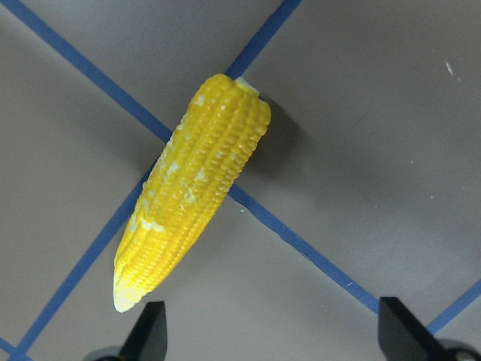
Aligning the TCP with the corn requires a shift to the left.
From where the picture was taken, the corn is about 206 millimetres away.
